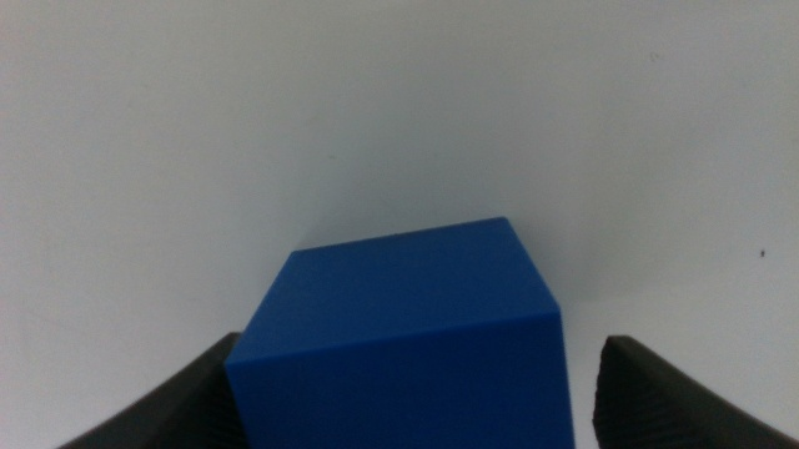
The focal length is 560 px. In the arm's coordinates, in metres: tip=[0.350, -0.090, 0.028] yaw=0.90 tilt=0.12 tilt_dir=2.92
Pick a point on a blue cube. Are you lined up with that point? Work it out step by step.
Blue cube: at (397, 353)
Going straight down, the gripper lands at: (431, 373)
Offset right in the picture ≈ -0.006 m
Offset up in the picture ≈ 0.017 m
Picture right, in the arm's axes = (cos(yaw), sin(yaw)) = (cos(0.90), sin(0.90)) = (0.622, 0.783)
Picture up, in the arm's axes = (-sin(yaw), cos(yaw)) = (-0.783, 0.622)
Move = offset right · picture right + offset up · picture up = -0.006 · (0.622, 0.783) + 0.017 · (-0.783, 0.622) = (-0.017, 0.006) m
Goal = tip + move = (0.350, -0.090) + (-0.017, 0.006) = (0.333, -0.084) m
Length of the move = √((-0.017)² + 0.006²) = 0.018 m
Lined up (within 0.02 m)? 0.018 < 0.02, so yes
